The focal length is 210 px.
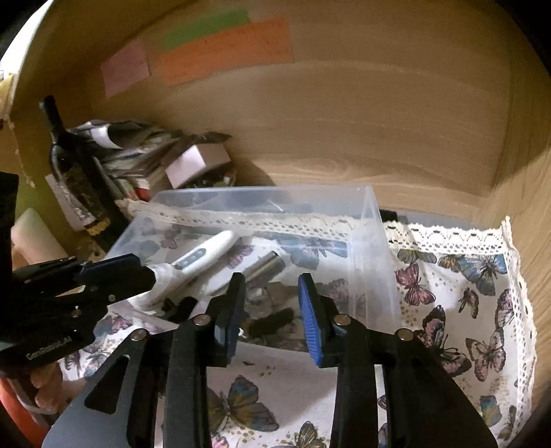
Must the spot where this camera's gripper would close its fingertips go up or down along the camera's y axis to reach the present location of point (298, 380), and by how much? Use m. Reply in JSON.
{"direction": "down", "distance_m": 0.087}

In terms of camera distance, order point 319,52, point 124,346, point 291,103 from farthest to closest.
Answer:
point 291,103, point 319,52, point 124,346

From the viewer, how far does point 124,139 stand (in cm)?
25.3

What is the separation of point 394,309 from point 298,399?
0.103 metres

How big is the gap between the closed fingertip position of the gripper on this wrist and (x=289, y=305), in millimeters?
74

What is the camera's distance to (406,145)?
0.222 meters

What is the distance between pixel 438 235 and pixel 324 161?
18.6 centimetres

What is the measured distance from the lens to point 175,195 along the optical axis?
24.9 centimetres

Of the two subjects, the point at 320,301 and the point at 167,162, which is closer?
the point at 320,301

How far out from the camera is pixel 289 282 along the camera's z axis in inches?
8.29

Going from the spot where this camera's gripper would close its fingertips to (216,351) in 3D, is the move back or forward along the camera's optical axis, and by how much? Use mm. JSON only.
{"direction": "back", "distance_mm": 64}

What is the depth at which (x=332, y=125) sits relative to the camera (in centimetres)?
24.4

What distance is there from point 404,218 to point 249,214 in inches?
8.03

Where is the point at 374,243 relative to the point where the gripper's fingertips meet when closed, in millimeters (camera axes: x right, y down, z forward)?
(87, -24, 35)

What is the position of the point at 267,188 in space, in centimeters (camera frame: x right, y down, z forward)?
(-0.3, -4.1, 21.4)

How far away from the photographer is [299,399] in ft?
0.415

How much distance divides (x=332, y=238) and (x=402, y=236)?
9.1 cm

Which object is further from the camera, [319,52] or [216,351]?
[319,52]

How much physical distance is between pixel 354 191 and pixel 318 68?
156 millimetres

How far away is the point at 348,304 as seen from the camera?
18.4 cm

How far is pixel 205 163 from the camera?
10.15 inches

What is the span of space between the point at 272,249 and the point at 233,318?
16.9 centimetres

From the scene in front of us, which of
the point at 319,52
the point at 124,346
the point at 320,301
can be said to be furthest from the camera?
the point at 319,52

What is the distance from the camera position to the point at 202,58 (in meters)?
0.216

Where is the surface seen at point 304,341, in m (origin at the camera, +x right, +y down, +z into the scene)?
(0.029, 0.097, 0.164)

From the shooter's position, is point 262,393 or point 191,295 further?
point 191,295

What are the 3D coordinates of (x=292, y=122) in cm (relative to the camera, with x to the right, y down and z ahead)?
(3.0, -14.0, 25.7)
